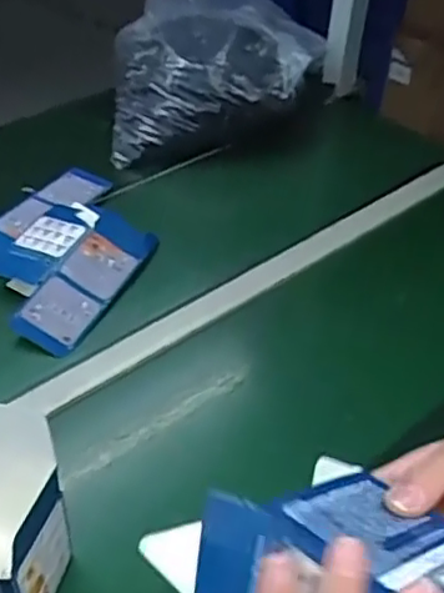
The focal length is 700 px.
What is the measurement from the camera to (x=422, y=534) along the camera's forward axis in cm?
33.0

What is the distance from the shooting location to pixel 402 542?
32.3 centimetres

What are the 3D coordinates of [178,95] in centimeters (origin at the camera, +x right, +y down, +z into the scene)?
(-6.3, -29.2, 101.9)

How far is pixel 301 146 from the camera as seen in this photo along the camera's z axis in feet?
3.754

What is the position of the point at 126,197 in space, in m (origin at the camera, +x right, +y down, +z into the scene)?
(-0.136, -0.141, 0.995)

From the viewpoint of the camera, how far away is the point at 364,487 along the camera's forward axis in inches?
14.32

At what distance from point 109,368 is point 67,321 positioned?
0.083 metres

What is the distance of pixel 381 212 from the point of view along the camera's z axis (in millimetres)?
1021

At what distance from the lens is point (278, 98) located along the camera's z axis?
104.5cm

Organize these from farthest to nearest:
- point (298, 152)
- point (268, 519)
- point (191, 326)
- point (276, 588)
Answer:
1. point (298, 152)
2. point (191, 326)
3. point (268, 519)
4. point (276, 588)

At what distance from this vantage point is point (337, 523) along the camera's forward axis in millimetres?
329

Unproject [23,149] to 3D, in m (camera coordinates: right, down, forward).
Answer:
(-0.293, -0.217, 1.019)

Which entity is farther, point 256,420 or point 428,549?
point 256,420

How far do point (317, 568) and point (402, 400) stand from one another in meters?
0.651

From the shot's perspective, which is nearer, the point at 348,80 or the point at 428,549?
the point at 428,549

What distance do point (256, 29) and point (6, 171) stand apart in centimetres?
44.6

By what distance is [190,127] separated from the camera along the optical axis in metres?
1.032

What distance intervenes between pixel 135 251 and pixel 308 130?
0.408 metres

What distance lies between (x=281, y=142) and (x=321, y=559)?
2.900ft

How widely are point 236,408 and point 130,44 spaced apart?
0.601 meters

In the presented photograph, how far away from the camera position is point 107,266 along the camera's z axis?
0.860 m

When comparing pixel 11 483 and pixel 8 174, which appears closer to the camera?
pixel 11 483

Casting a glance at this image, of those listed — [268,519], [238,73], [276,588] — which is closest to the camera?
[276,588]
